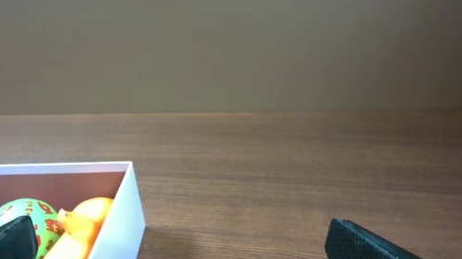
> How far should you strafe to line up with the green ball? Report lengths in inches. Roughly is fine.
6 inches left
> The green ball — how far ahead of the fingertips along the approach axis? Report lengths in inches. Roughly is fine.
Approx. 6 inches
